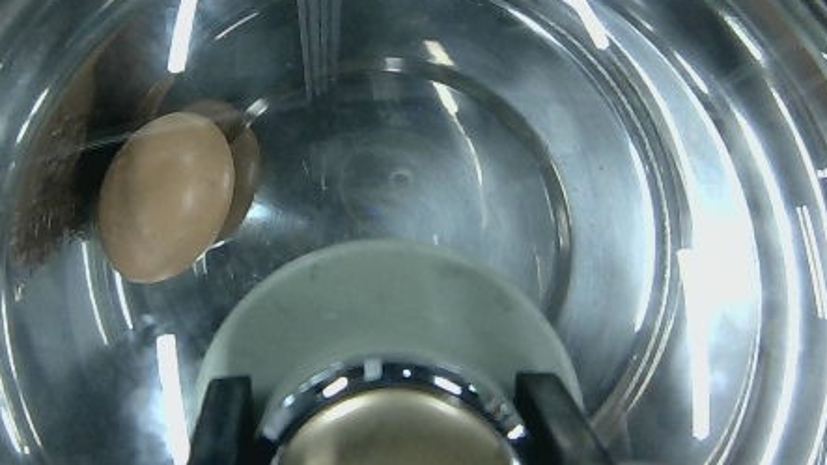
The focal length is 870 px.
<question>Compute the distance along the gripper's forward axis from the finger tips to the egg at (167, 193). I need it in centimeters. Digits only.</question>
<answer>12.2</answer>
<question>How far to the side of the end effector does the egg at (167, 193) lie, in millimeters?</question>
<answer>left 61</answer>
